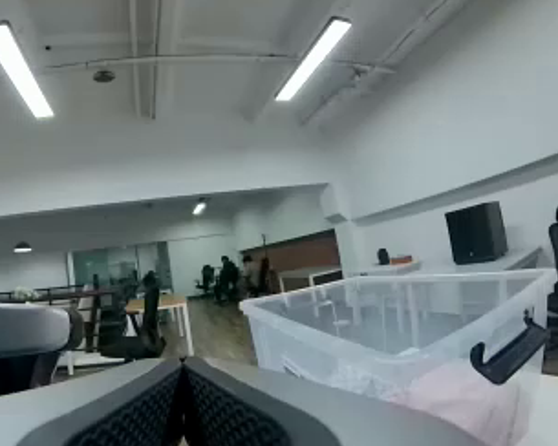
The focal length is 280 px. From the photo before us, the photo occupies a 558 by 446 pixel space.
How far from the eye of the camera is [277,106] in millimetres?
4286

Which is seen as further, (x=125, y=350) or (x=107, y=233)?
(x=107, y=233)

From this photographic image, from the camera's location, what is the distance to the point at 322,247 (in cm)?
550.4

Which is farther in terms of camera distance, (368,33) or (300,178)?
(300,178)

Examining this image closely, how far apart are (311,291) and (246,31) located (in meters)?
2.89

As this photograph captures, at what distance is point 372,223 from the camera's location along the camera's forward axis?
14.370 ft

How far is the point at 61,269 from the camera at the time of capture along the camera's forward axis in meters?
4.30

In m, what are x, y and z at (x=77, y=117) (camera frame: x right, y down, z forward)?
(-2.704, -1.529, 3.018)

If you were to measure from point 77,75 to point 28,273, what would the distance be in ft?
13.61

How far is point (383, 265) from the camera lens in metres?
3.84

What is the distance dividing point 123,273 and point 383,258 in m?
4.59

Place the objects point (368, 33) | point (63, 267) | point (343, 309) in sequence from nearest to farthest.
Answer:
point (343, 309) < point (368, 33) < point (63, 267)

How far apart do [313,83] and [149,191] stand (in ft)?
9.01

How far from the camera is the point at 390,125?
364.9 cm

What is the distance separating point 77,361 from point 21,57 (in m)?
3.40

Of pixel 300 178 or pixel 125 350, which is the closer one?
pixel 125 350

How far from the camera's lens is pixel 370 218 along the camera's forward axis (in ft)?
14.49

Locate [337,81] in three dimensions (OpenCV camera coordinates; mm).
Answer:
(913, -1982, 3855)

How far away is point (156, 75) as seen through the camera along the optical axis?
8.954 ft

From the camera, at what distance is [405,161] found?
3.59m

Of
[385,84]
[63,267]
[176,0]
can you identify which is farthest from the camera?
[63,267]

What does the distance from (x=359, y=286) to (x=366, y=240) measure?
148.31 inches

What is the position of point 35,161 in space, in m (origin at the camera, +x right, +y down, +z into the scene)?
(-3.150, -0.856, 2.678)
